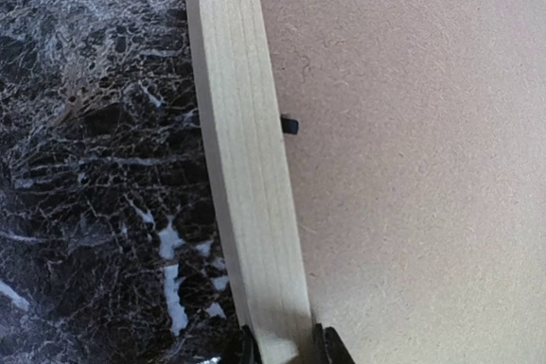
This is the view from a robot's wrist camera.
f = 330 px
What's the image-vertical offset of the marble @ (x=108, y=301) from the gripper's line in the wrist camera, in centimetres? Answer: Estimate: 1.0 cm up.
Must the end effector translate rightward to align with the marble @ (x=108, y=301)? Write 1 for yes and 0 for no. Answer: 0
